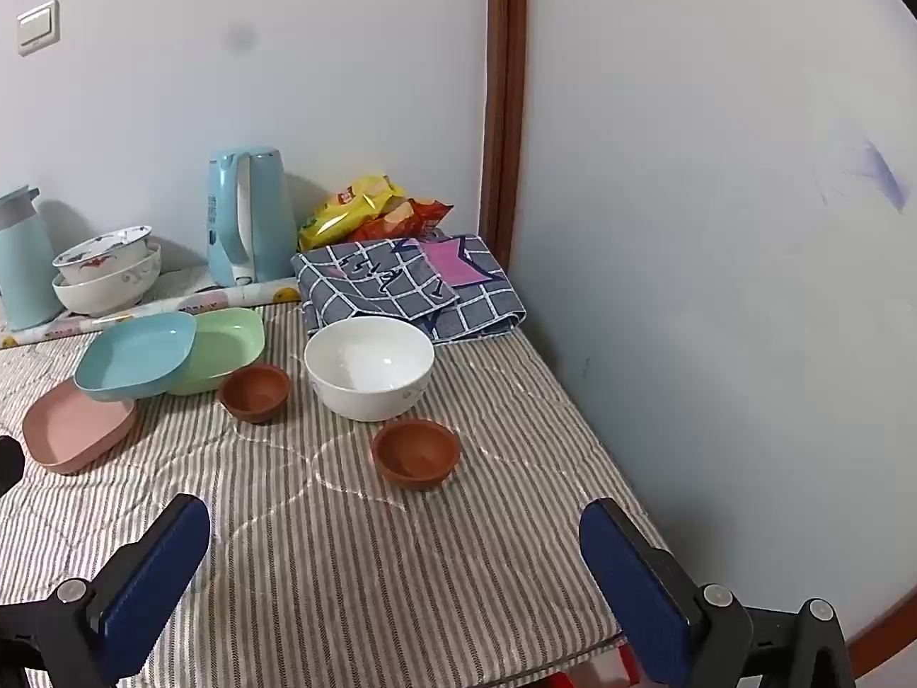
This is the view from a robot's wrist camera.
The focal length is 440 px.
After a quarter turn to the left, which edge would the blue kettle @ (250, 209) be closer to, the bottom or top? Bottom.
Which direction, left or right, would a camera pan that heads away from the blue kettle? Right.
